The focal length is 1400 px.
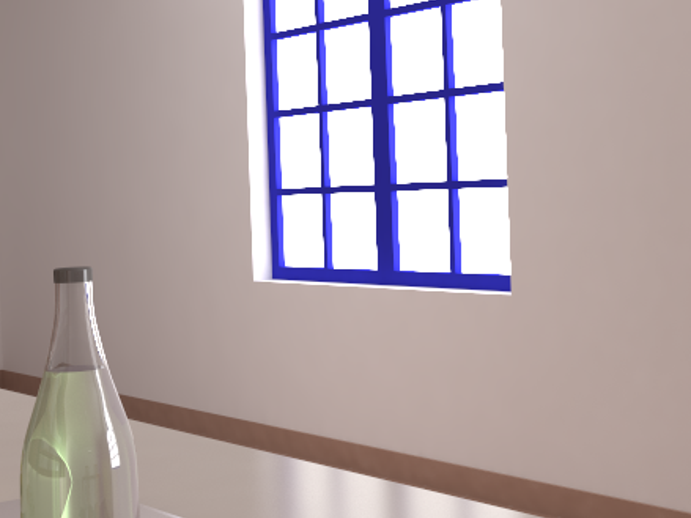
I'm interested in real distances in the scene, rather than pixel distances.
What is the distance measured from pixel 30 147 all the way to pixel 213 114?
214 cm

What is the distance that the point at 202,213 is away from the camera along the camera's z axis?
6.46 meters

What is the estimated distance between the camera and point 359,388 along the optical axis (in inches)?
215

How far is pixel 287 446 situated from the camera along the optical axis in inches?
233

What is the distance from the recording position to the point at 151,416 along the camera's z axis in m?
6.97

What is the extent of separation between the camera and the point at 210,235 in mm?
6411

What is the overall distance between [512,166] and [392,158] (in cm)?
84

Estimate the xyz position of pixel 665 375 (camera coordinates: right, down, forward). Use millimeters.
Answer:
(950, 348, 4111)

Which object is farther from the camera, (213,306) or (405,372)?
(213,306)

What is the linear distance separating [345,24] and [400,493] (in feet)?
14.6

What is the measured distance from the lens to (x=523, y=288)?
4.63m

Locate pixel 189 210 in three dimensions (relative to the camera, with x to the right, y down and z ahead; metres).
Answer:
(-0.71, -0.23, 6.56)

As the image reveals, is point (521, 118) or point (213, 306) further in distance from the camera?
point (213, 306)

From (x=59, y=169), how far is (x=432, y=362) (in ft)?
11.2

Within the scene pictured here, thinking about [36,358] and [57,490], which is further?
[36,358]

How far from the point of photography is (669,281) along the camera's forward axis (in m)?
4.07

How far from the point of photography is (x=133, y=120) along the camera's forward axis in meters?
7.01

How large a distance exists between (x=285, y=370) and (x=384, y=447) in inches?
29.2

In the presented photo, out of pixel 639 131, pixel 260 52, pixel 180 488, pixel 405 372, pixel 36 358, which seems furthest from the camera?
pixel 36 358

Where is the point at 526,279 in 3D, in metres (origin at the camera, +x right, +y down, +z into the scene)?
(0.60, 0.07, 4.61)

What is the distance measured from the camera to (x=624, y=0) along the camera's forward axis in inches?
163

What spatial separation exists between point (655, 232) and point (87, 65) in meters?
4.13

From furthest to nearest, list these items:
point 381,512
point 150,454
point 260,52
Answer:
point 260,52, point 150,454, point 381,512
